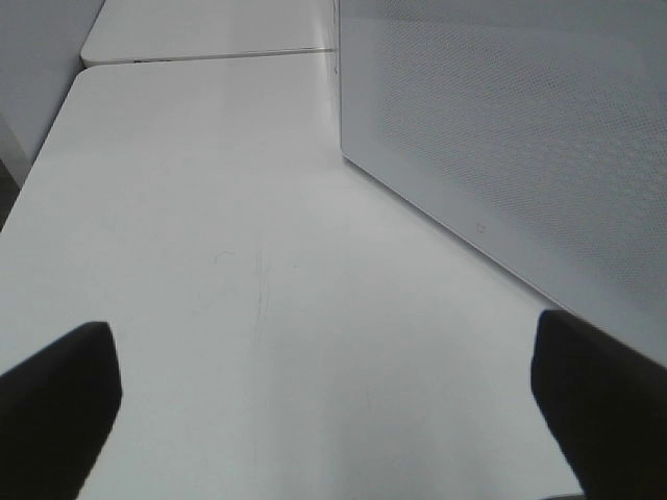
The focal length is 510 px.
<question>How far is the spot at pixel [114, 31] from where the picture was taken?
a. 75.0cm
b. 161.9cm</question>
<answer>a</answer>
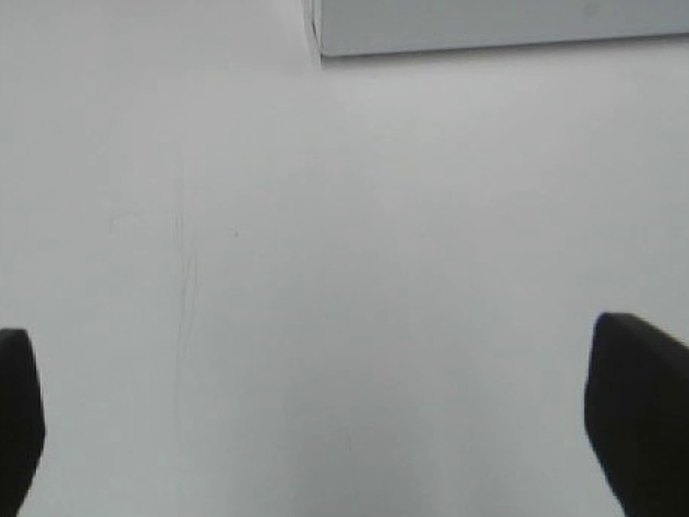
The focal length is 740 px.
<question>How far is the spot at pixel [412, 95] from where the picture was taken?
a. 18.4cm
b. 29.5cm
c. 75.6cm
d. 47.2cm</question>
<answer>d</answer>
